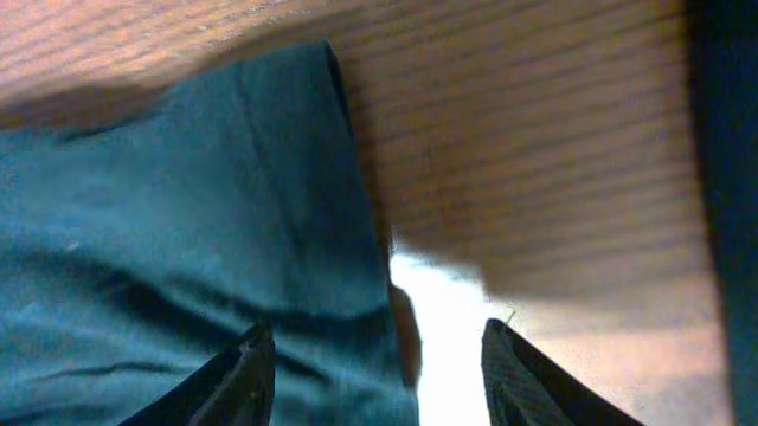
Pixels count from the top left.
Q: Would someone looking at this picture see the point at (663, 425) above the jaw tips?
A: no
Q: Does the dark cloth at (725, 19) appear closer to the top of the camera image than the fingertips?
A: yes
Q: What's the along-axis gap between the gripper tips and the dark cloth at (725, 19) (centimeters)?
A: 2.1cm
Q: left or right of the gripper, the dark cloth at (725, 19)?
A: right
